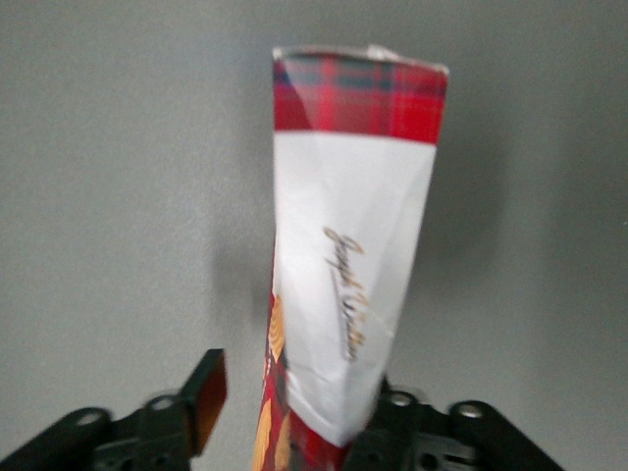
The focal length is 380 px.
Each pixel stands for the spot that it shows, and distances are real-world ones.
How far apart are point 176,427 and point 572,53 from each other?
0.753 feet

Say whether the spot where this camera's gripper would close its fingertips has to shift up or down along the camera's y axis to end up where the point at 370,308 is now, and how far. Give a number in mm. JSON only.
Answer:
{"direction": "up", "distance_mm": 35}

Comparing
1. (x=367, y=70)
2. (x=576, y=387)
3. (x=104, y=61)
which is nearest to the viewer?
(x=367, y=70)

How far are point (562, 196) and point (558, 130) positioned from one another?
3.4 cm

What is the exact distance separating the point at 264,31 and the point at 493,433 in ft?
0.596

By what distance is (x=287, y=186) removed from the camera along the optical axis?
9.6cm

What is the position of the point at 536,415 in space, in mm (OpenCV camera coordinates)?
(132, 105, 227)

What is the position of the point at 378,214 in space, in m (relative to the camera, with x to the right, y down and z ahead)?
(0.015, -0.006, 0.093)

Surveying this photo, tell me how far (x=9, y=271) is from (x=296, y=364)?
0.602ft

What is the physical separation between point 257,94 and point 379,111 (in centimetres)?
11.1

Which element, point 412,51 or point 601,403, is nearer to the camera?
point 412,51

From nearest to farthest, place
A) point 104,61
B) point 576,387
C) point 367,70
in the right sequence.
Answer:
point 367,70, point 104,61, point 576,387

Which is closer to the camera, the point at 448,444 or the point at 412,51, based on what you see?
the point at 448,444

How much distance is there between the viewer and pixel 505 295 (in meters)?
0.210

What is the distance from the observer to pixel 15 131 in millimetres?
183

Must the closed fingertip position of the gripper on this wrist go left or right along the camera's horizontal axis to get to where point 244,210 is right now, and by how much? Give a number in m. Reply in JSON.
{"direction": "left", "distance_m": 0.025}

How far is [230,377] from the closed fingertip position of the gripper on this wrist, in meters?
0.067

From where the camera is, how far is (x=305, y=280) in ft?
0.315

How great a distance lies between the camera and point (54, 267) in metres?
0.198

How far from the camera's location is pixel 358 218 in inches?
3.65

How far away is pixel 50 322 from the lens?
204 mm

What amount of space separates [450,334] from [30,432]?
24.6 centimetres

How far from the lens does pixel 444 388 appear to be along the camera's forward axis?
22.1cm

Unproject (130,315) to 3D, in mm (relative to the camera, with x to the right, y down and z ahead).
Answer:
(-100, 40, 205)

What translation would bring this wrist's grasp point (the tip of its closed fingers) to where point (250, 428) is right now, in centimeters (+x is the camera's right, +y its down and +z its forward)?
(-2.7, 5.7, 5.8)

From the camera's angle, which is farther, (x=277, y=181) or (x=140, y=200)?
(x=140, y=200)

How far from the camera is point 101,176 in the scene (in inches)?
7.44
